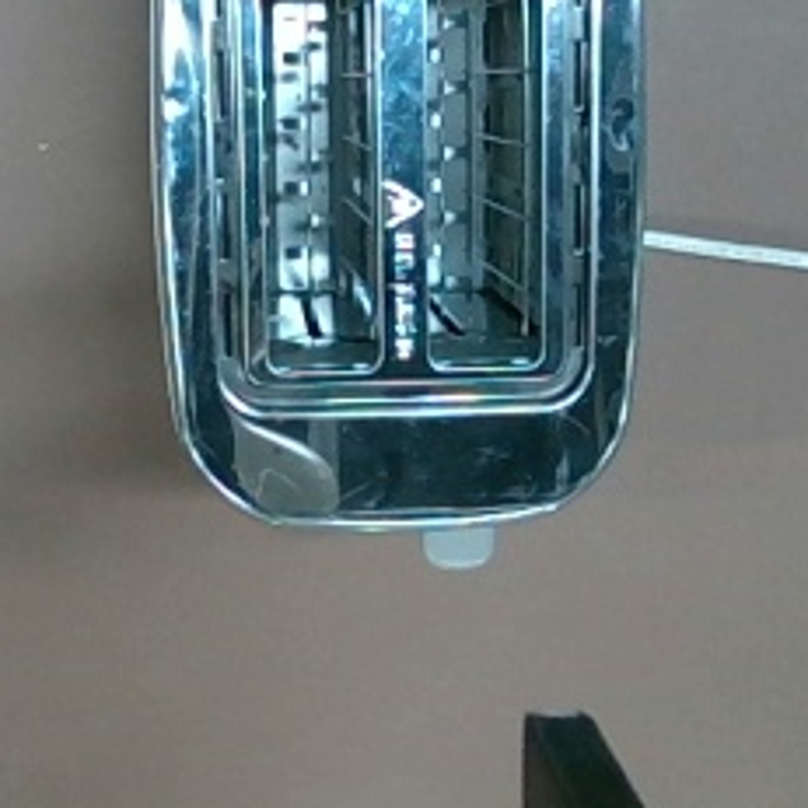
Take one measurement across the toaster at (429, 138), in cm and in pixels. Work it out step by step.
Physical span ≈ 15.5 cm
Opposite edges: (155, 138), (641, 138)
Span in pixels = 641 − 155 = 486 px
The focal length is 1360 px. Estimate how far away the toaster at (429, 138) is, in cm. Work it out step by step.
Depth = focal length × physical span ÷ span in pixels = 1360 × 15.5 ÷ 486 = 43.4 cm
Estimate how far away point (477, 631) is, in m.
0.64
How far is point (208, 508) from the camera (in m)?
0.63
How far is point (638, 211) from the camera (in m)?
0.44
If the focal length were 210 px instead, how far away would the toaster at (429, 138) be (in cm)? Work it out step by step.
Depth = focal length × physical span ÷ span in pixels = 210 × 15.5 ÷ 486 = 6.7 cm
